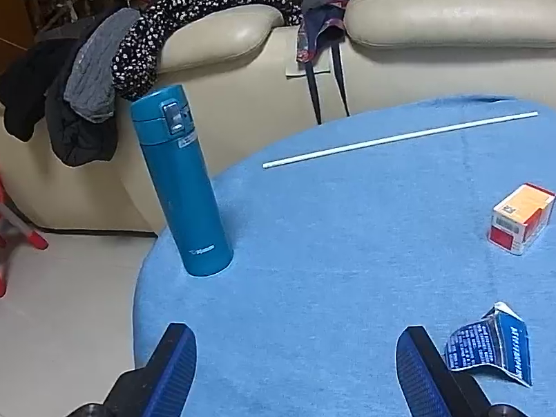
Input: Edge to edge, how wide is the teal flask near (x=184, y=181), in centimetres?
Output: 6.1 centimetres
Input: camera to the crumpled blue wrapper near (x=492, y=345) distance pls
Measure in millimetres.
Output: 318 millimetres
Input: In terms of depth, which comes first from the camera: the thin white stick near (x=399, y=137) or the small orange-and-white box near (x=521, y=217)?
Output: The small orange-and-white box
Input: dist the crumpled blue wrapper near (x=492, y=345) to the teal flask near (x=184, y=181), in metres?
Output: 0.345 metres
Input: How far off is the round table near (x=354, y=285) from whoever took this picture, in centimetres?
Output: 45.1 centimetres
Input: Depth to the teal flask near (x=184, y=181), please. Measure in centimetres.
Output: 44.7 centimetres
